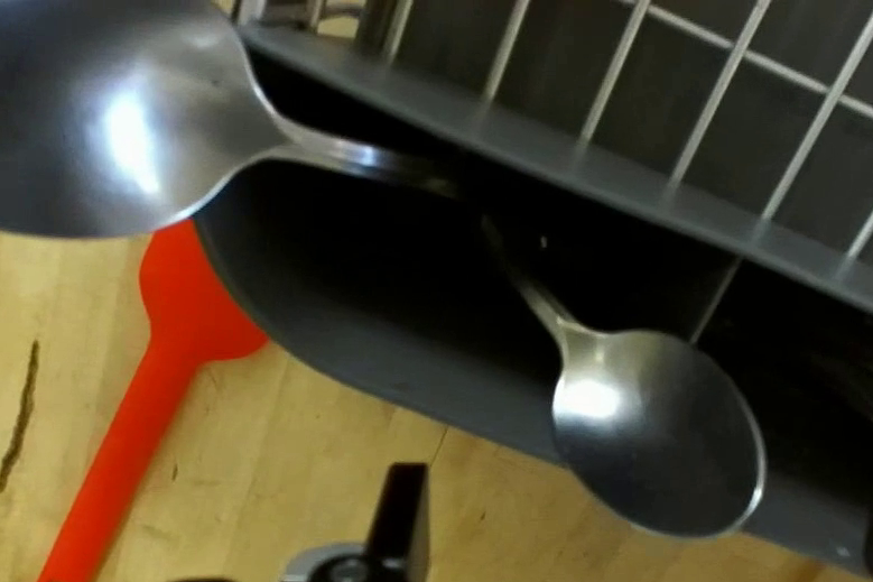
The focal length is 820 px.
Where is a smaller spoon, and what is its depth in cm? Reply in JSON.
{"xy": [658, 431], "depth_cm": 16.0}
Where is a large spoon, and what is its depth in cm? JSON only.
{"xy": [48, 112], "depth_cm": 11.1}
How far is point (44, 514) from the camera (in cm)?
37.1
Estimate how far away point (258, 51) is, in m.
0.136
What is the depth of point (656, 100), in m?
0.240
